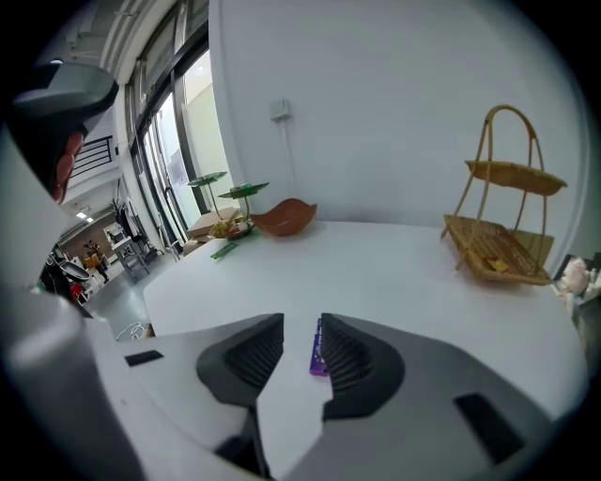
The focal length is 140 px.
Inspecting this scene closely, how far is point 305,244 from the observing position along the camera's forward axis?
0.424 m

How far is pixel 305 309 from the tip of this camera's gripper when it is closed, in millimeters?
137

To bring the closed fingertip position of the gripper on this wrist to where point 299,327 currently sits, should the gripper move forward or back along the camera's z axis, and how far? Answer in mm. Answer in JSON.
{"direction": "forward", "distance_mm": 95}

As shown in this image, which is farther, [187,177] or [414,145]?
[187,177]

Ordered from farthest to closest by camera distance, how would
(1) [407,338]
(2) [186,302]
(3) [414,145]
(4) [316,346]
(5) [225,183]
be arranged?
(5) [225,183] > (3) [414,145] > (2) [186,302] > (4) [316,346] > (1) [407,338]

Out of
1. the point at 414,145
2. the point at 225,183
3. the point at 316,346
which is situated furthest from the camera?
the point at 225,183

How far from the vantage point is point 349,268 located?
0.977 ft

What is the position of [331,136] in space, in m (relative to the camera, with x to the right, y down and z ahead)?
(0.113, -0.421, 0.479)

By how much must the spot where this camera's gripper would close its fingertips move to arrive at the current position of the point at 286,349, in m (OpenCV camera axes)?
(-0.015, 0.097, 0.066)

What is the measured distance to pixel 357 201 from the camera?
0.571 meters

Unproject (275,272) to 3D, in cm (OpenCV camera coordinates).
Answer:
(-6.4, 7.1, 33.1)

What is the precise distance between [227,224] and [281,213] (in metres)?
0.220

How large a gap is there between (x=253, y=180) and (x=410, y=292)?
2.634 feet

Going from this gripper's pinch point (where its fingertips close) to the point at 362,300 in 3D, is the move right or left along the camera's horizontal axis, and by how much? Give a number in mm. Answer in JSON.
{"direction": "right", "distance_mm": 108}

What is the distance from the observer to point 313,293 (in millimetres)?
257

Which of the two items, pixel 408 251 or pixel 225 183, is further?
pixel 225 183

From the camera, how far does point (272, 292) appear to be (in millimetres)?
276

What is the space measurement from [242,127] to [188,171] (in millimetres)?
1159

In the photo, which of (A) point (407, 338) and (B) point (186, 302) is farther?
(B) point (186, 302)

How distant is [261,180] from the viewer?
0.693 m

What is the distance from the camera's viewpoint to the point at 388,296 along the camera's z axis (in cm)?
21.5

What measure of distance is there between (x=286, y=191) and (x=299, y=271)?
48.4 centimetres

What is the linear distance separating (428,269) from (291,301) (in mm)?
290

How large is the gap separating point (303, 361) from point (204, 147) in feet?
5.648

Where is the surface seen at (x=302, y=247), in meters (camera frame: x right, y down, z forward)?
(0.001, 0.013, 0.412)

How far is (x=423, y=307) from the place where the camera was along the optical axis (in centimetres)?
17.5

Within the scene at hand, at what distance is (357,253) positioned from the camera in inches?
13.38
